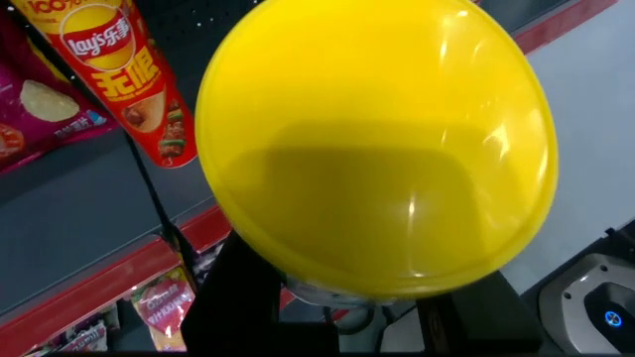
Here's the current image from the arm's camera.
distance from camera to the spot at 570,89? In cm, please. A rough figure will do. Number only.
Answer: 53
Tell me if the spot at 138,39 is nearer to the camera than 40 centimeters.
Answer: Yes.
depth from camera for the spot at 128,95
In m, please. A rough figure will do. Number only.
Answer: 0.28
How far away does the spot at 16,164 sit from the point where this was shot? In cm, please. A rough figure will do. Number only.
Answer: 38
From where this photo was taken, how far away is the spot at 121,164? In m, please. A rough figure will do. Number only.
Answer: 0.38
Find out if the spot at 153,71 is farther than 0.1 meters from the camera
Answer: Yes.
